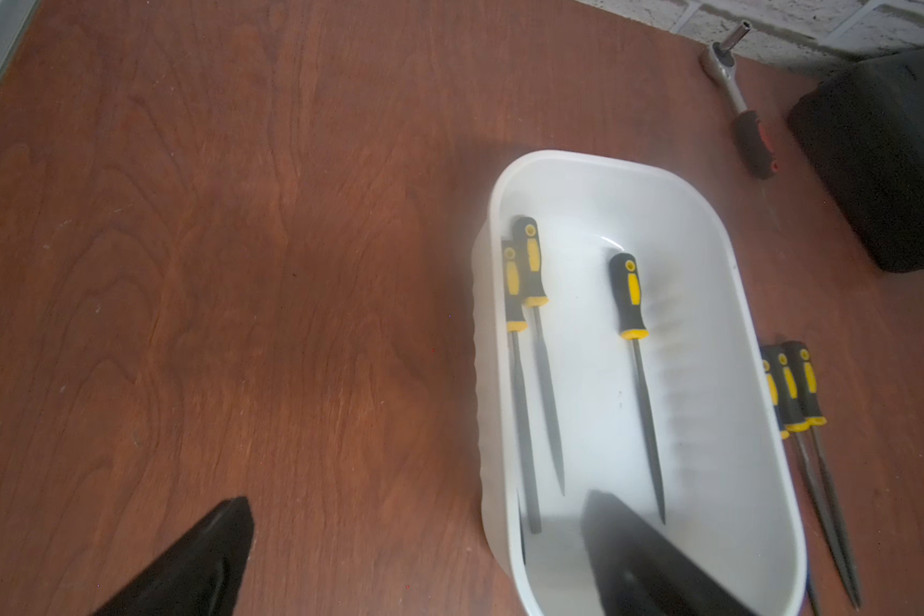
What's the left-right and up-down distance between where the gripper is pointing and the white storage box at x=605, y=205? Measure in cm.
14.0 right / 2.3 up

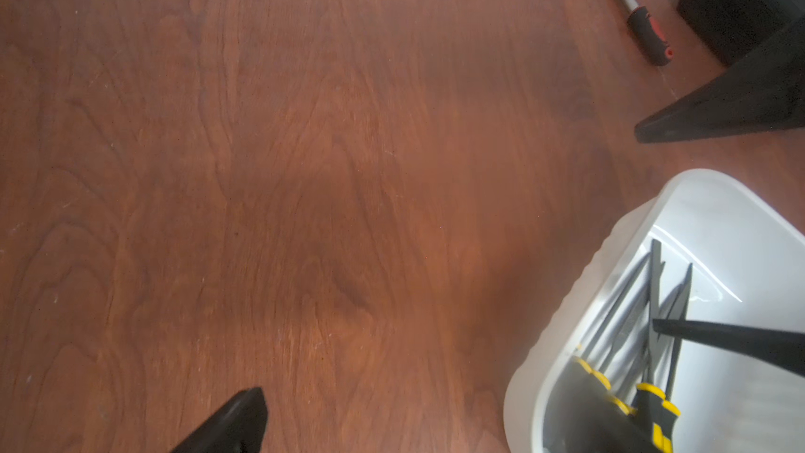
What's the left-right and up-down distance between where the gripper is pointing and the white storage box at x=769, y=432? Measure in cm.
25.5 right / 14.9 down

